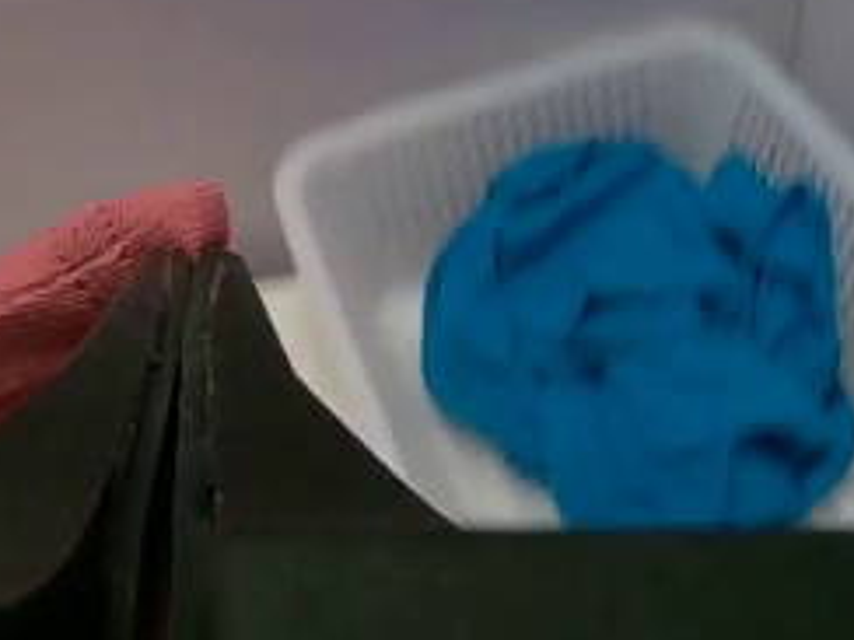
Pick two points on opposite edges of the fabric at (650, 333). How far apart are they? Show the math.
Real span ≈ 19.7 cm
Edges: (425, 333), (838, 333)
Span in pixels = 838 - 425 = 413 px
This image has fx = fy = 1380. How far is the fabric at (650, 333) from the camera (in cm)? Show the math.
Distance = focal length * real span / span in pixels = 1380 * 19.7 / 413 = 65.8 cm
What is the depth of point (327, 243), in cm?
69.6
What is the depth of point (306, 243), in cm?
67.5
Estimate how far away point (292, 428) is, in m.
0.095
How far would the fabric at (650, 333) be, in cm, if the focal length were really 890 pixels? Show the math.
Distance = focal length * real span / span in pixels = 890 * 19.7 / 413 = 42.5 cm
